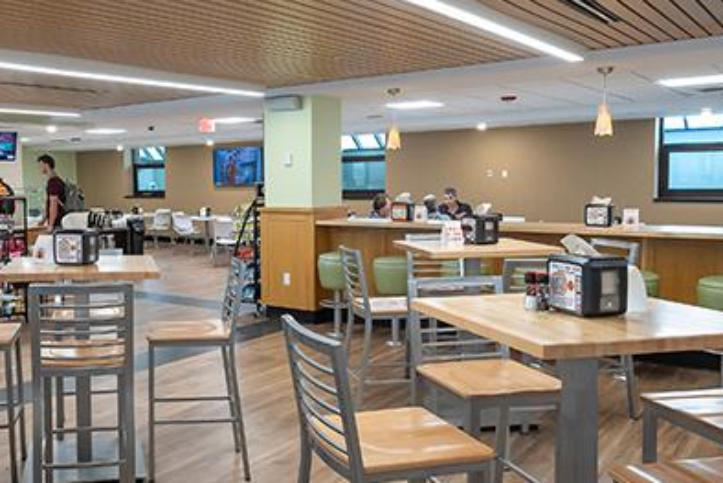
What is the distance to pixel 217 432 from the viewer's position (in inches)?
165

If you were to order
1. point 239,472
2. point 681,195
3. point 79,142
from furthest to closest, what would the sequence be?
point 79,142 → point 681,195 → point 239,472

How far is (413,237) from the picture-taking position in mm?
6393

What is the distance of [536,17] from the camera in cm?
504

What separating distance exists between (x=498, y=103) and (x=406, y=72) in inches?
131

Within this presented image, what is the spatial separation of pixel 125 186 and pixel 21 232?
10460 millimetres

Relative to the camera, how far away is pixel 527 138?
12.7m

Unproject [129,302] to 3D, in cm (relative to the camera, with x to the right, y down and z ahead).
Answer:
(-94, 24, 275)

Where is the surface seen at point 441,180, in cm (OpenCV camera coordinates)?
(131, -113, 1366)

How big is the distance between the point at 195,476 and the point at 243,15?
2718 mm

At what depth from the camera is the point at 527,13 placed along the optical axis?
4918mm

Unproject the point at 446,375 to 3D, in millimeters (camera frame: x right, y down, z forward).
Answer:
(284, 496, 2824)

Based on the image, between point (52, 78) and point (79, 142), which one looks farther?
point (79, 142)

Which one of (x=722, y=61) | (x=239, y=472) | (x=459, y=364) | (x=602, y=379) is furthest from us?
(x=722, y=61)

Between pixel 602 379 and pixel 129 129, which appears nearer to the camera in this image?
pixel 602 379

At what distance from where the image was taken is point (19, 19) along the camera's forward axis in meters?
4.11

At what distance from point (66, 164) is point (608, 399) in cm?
1578

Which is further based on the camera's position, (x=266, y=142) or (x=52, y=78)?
(x=266, y=142)

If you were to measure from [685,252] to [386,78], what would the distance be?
9.74 feet

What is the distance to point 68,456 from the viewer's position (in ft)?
11.6

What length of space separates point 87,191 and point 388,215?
41.5 feet

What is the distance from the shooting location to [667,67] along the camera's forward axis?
22.5 feet

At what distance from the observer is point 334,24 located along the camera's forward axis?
474 cm
